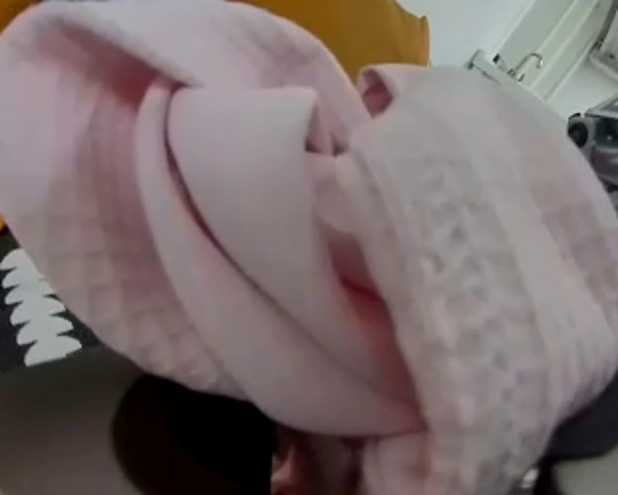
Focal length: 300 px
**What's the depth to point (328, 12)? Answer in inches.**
10.1 in

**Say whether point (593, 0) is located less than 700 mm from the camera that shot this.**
no

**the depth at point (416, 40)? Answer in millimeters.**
417 mm

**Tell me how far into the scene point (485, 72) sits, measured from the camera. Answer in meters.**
0.881 m

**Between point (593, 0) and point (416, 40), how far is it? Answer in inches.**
121.1 in

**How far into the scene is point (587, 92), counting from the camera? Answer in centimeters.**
280.8 cm

